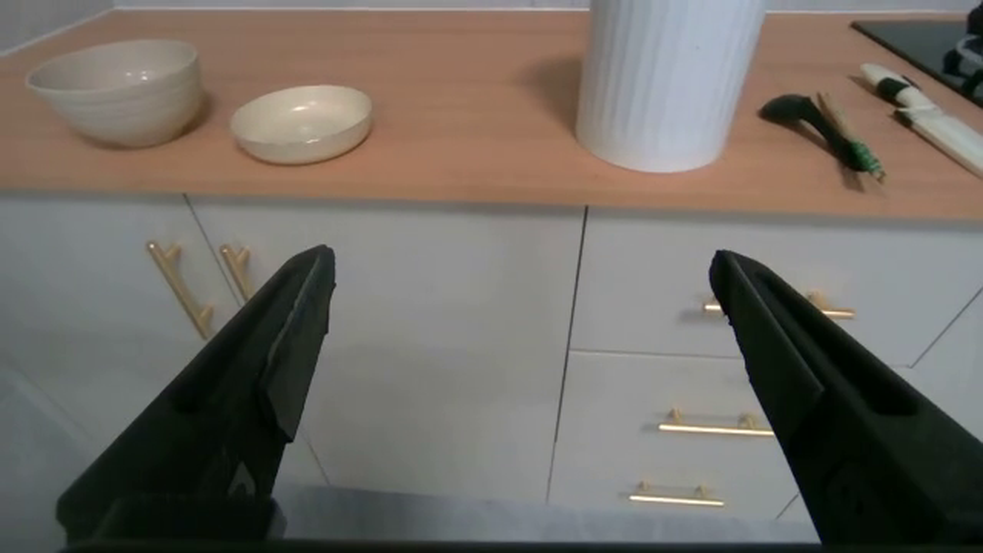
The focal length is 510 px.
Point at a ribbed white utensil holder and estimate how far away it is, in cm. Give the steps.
Position in the image: (667, 77)
Opposite edges: (583, 71), (740, 90)
Span in pixels = √((740 − 583)² + (90 − 71)²) = 158 px
Physical span ≈ 13.1 cm
Depth = focal length × physical span / span in pixels = 510 × 13.1 / 158 = 42.3 cm
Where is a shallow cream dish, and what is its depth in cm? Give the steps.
Position in the image: (301, 125)
Opposite edges: (235, 139), (371, 110)
Span in pixels = √((371 − 235)² + (139 − 110)²) = 139 px
Physical span ≈ 13.5 cm
Depth = focal length × physical span / span in pixels = 510 × 13.5 / 139 = 49.5 cm
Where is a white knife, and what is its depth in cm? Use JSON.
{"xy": [922, 114], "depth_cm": 51.7}
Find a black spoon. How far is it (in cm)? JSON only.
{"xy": [790, 109], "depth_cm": 51.0}
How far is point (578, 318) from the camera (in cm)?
56.0
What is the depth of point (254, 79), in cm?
61.4
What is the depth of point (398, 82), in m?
0.60
